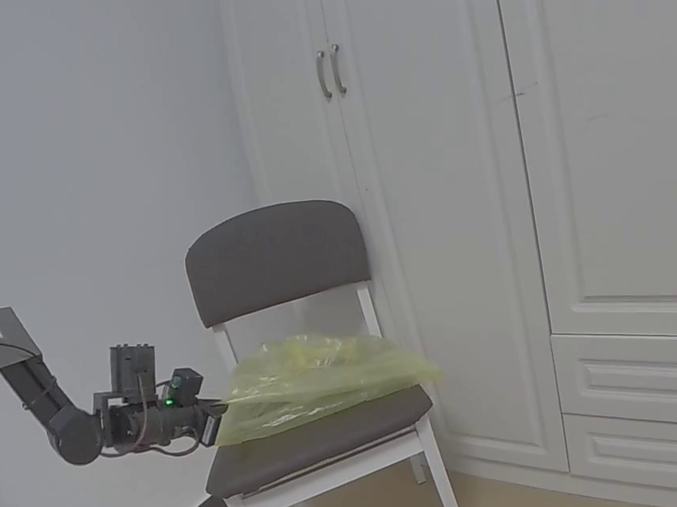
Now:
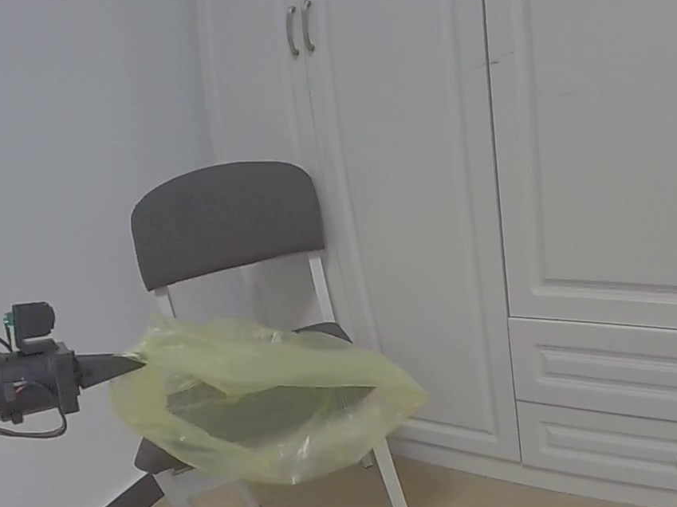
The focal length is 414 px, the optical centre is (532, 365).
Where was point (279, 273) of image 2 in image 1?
[329, 304]
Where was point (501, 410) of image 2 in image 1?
[548, 423]
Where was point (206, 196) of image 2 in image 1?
[256, 237]
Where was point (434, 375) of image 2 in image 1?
[482, 393]
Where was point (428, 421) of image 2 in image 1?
[478, 436]
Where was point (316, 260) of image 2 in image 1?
[363, 291]
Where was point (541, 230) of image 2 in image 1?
[576, 251]
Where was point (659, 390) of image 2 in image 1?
out of view
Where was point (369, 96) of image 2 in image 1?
[403, 134]
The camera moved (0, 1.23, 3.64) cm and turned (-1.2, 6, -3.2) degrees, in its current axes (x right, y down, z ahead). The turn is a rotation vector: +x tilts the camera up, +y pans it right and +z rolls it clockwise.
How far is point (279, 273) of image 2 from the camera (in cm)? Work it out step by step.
Match in image 1: (329, 304)
Lens distortion: too large to triangulate
Depth ≈ 93.0 cm
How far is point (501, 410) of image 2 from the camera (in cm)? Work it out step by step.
Match in image 1: (548, 423)
Lens distortion: small
With the camera's turn undone = (548, 423) rotated by (1.2, -6, 3.2) degrees = (502, 414)
Parallax in y = 414 - 410 = 4 px, too small to triangulate
Depth ≈ 89.5 cm
